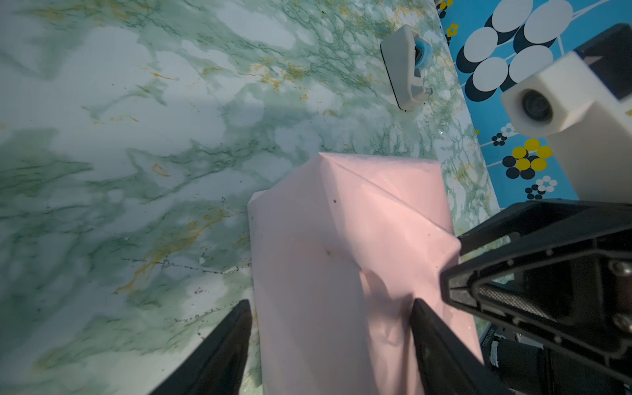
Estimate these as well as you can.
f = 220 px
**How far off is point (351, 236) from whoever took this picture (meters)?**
0.095

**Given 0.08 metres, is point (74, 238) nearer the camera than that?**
No

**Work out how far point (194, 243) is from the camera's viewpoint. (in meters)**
0.163

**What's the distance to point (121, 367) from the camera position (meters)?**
0.129

